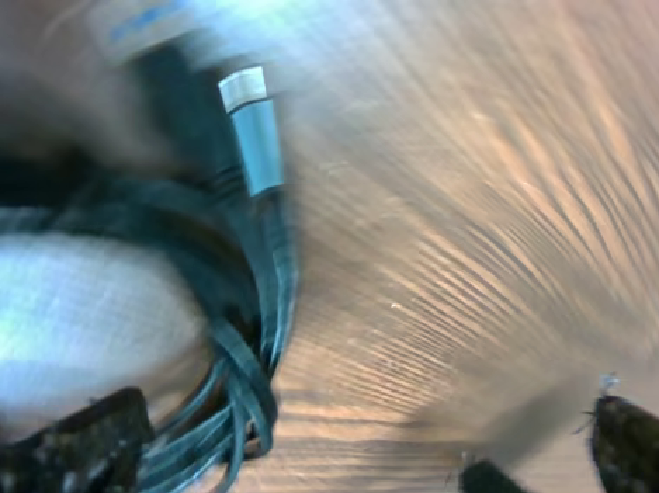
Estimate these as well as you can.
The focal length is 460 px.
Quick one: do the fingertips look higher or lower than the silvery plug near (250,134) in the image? Lower.
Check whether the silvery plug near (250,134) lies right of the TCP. No.
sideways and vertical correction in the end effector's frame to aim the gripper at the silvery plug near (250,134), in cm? 3.3 cm left; 4.7 cm up.
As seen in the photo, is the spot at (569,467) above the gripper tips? No.
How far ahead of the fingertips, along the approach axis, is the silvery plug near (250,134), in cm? Roughly 5.4 cm.
